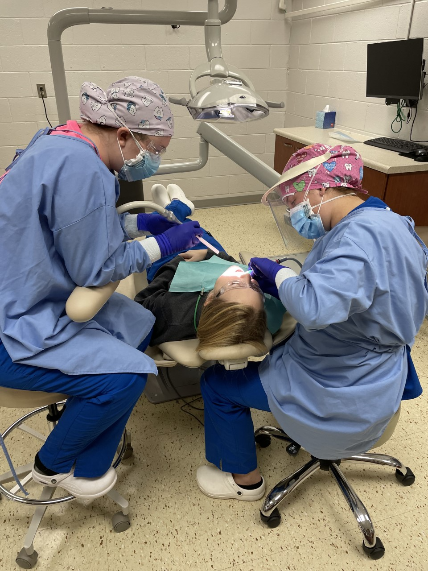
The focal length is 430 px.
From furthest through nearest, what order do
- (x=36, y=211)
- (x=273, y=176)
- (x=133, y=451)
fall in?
(x=133, y=451) → (x=273, y=176) → (x=36, y=211)

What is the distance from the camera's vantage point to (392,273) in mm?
1103

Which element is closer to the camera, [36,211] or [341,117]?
[36,211]

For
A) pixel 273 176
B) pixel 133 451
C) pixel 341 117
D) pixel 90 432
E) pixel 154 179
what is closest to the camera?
pixel 90 432

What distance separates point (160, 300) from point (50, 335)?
543 mm

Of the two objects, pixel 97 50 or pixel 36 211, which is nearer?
pixel 36 211

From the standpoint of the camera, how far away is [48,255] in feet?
3.70

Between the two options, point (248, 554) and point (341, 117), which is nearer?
point (248, 554)

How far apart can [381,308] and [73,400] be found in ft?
2.99

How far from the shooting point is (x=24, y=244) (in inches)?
42.9

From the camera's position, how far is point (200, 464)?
5.74ft

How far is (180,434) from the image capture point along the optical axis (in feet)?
6.24

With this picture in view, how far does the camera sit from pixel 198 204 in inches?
184

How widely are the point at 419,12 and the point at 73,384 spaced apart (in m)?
3.13

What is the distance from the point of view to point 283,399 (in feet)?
4.42

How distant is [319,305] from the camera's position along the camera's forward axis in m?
1.06

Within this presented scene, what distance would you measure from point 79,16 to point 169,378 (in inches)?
64.2

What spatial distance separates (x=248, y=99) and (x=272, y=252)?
2.39 meters

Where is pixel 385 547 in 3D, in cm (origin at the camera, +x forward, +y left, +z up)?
(142, -57, -87)

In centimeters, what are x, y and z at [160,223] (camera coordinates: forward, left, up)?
(167, 21, 24)

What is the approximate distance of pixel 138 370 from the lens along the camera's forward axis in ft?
4.15

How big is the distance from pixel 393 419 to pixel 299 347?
0.36 m

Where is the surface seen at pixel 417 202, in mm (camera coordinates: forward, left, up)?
(2592, -1235, 503)
